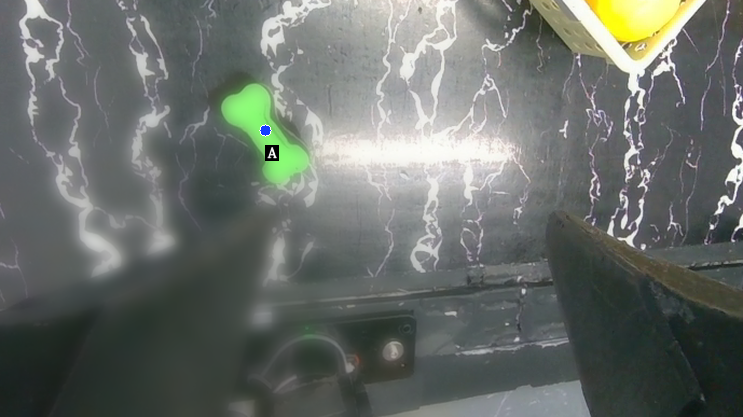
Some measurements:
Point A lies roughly 22.0cm from the fingertips.
